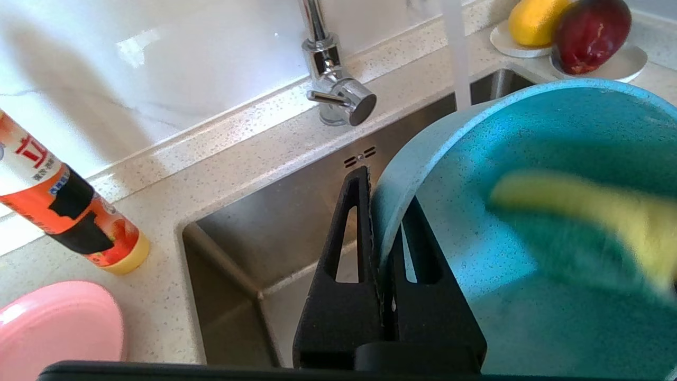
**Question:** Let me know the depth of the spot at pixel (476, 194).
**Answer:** 6.7 inches

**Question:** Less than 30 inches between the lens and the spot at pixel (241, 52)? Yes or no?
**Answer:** Yes

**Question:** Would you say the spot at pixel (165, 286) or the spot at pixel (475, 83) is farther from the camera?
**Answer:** The spot at pixel (475, 83)

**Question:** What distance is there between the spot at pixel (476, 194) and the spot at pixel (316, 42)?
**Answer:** 12.3 inches

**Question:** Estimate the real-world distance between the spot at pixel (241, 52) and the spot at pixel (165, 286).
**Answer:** 11.2 inches

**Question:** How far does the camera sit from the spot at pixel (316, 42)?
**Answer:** 15.9 inches

